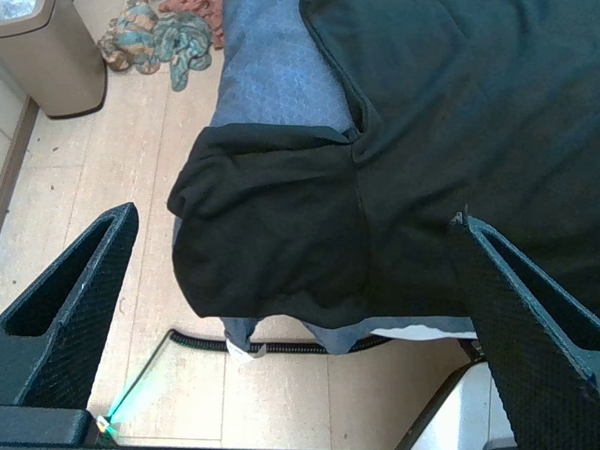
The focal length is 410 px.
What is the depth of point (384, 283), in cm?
35.4
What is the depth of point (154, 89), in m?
1.17
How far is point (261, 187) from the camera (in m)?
0.31
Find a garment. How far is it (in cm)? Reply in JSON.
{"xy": [504, 92], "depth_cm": 28.3}
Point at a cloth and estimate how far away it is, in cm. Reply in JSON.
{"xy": [149, 38], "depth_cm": 121.9}
